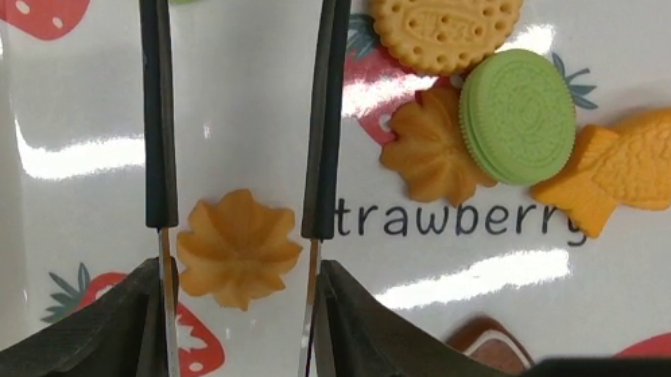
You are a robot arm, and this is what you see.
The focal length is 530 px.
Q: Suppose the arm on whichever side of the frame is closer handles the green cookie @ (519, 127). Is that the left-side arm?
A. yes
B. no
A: B.
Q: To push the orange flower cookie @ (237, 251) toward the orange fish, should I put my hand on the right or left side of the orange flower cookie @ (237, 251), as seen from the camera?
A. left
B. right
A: A.
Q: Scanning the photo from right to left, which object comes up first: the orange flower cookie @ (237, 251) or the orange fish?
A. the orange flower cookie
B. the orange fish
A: B.
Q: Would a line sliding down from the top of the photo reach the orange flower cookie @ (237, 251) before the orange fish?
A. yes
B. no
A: B.
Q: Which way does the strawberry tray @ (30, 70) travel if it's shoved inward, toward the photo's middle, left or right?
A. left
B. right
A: B.
